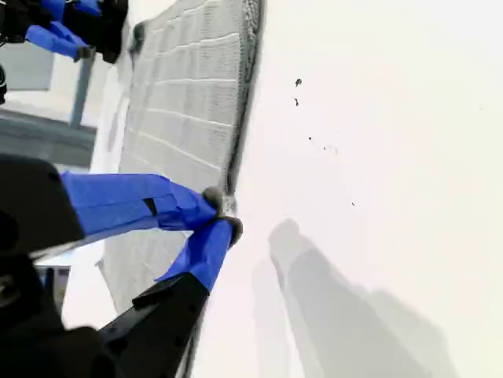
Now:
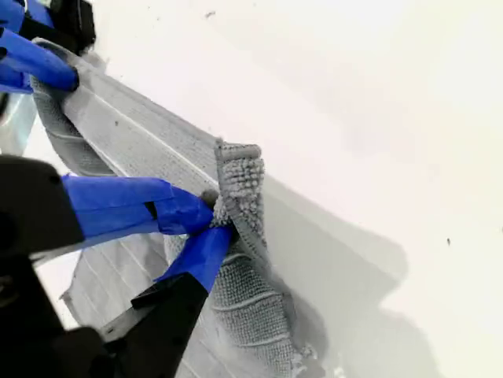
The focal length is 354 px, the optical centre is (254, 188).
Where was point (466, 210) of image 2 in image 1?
out of view
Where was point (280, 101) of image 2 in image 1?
out of view
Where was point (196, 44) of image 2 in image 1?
out of view
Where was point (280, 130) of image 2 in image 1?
out of view
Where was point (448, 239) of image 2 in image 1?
out of view
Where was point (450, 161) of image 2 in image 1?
out of view
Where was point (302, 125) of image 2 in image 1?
out of view
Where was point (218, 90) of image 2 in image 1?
out of view
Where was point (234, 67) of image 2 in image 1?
out of view
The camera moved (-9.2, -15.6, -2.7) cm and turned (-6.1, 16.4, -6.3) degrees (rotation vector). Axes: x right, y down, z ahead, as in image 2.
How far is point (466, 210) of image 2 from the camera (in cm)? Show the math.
In image 1: out of view, so can't triangulate
Estimated depth ≈ 16.5 cm
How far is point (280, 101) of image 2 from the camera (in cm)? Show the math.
In image 1: out of view, so can't triangulate
Estimated depth ≈ 23.6 cm
